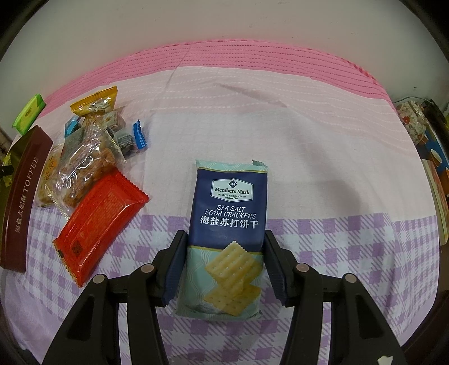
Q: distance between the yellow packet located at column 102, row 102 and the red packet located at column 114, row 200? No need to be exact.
0.14 meters
